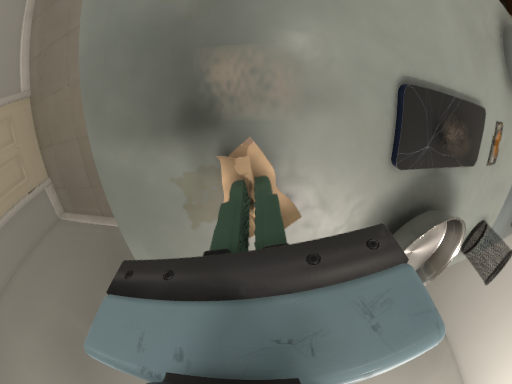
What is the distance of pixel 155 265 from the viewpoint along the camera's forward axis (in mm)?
67

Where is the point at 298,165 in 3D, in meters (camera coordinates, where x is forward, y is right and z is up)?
(0.144, 0.032, 0.020)

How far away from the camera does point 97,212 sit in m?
1.290

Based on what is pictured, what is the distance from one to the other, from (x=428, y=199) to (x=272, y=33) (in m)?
0.223

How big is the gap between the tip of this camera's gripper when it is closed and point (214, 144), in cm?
4.5

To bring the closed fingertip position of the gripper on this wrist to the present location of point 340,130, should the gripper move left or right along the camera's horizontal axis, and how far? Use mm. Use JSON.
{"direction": "right", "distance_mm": 64}

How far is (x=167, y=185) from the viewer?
5.99 inches

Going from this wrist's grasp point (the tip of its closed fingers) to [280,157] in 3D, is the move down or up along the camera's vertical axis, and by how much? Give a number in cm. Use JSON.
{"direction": "up", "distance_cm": 2.3}

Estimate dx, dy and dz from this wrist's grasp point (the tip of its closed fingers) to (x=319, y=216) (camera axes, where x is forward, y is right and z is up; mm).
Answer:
(16, 59, -24)

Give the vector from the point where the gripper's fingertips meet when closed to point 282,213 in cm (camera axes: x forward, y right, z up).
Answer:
(0.8, 2.5, -2.0)

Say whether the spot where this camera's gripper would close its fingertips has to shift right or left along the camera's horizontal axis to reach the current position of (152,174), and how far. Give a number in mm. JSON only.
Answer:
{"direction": "left", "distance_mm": 82}

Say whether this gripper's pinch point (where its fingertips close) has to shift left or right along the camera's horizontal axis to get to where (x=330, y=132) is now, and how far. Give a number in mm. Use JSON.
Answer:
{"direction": "right", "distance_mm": 57}

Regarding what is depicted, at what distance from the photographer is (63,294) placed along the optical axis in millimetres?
648

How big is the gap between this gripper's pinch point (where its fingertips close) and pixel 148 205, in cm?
9.7

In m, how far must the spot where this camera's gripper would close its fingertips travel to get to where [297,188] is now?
0.036

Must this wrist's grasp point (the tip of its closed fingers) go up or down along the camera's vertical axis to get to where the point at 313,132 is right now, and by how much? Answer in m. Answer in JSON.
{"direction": "up", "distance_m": 0.040}

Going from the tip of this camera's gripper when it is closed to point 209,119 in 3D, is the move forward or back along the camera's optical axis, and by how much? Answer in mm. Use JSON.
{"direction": "back", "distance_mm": 26}

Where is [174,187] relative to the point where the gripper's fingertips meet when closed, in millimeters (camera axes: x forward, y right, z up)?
(0, -64, 2)

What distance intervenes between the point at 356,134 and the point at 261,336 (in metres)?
0.142
